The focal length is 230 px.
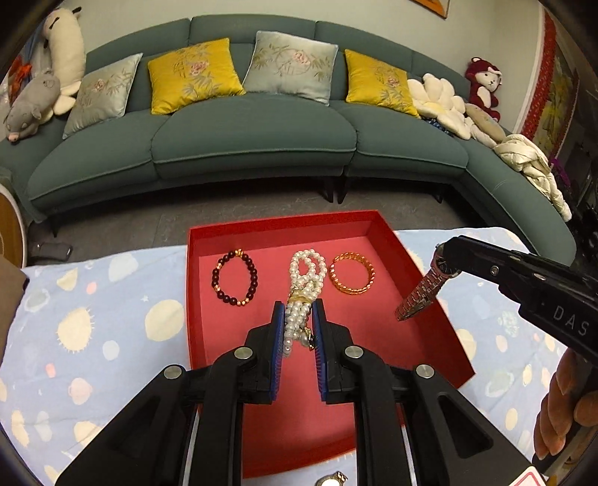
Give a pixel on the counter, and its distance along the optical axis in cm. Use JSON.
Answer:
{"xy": [112, 299], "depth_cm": 20.4}

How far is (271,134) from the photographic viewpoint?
654mm

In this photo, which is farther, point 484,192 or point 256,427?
point 484,192

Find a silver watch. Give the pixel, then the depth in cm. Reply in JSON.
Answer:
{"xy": [426, 288], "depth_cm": 14.7}

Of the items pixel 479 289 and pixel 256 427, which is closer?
pixel 256 427

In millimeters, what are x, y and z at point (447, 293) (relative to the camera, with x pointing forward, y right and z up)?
(275, 207, -59)

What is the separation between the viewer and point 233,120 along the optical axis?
65.3 centimetres

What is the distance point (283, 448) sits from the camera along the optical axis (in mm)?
144

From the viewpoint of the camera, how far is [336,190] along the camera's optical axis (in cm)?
102.6

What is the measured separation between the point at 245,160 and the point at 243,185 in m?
0.367

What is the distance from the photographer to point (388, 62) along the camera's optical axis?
3.302ft

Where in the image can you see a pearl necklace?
[304, 295]

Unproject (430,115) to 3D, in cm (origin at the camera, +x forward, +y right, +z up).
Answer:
(96.2, 71.3, 74.5)

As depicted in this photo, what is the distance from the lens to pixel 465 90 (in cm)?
117.8

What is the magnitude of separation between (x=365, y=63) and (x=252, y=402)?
1.385 m

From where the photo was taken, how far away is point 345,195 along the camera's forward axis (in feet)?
3.506

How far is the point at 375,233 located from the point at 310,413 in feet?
0.769

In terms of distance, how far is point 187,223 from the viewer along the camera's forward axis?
0.840m

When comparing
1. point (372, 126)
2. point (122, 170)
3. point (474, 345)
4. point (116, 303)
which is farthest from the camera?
point (372, 126)

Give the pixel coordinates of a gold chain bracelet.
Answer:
[352,273]

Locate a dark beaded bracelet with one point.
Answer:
[235, 278]

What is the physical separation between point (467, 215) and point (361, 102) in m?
0.922
